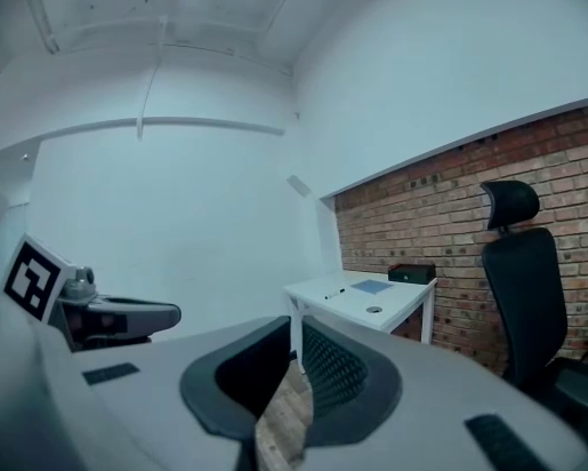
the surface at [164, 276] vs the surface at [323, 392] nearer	The surface at [323, 392]
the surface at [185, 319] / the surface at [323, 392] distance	134.9 centimetres
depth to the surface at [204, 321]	110.7 centimetres
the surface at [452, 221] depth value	71.8 centimetres
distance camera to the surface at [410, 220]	94.2 centimetres
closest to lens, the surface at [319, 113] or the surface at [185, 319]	The surface at [185, 319]
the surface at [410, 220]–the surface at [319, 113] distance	116.4 centimetres
